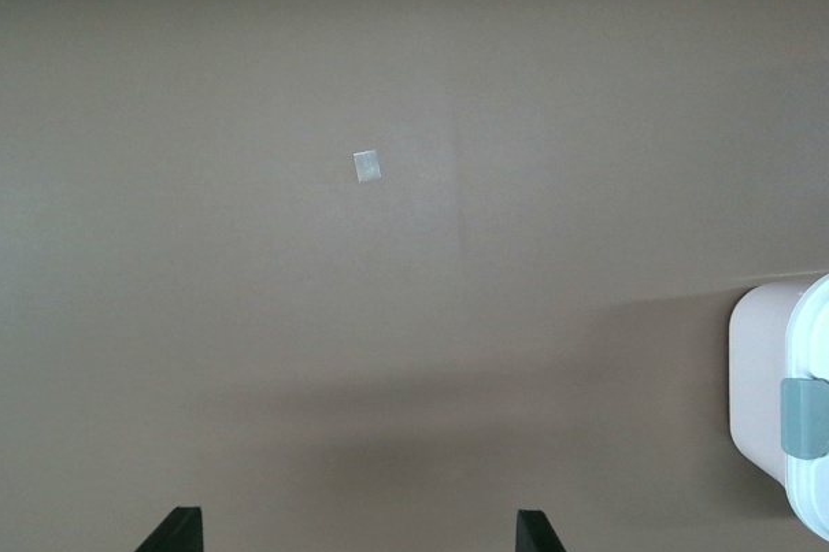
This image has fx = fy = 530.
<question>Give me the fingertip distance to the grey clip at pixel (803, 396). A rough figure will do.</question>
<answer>That's about 42 cm.</answer>
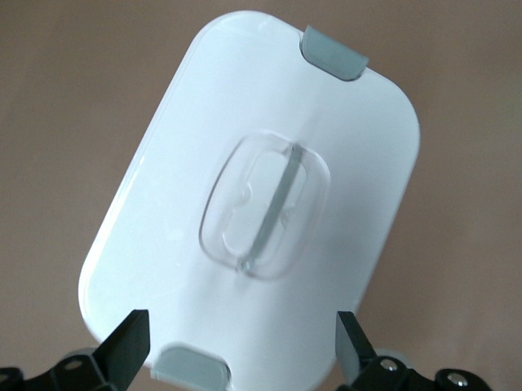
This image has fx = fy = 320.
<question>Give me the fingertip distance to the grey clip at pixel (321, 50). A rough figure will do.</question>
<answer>That's about 24 cm.</answer>
